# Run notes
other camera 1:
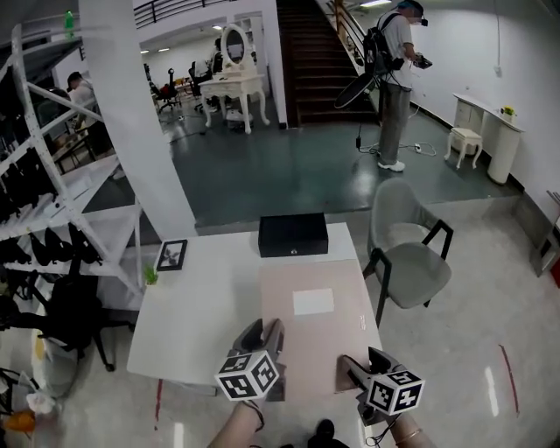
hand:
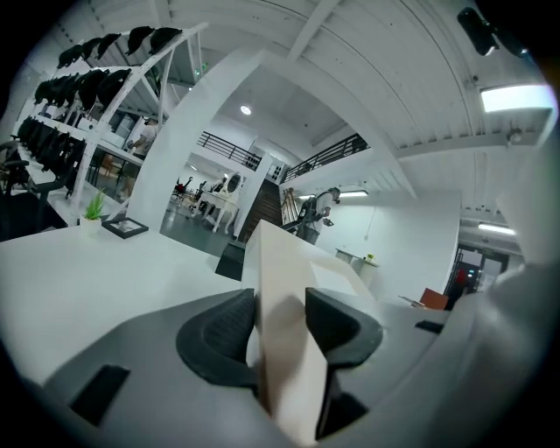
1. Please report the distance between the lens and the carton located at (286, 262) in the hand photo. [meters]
The depth is 0.13 meters.
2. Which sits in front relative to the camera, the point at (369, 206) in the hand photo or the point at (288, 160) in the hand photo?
Going with the point at (369, 206) in the hand photo.
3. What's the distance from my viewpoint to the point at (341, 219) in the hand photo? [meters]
3.98 meters or so.
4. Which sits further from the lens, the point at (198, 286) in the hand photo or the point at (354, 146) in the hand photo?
The point at (354, 146) in the hand photo is the more distant one.
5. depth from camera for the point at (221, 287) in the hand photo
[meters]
About 0.36 meters.
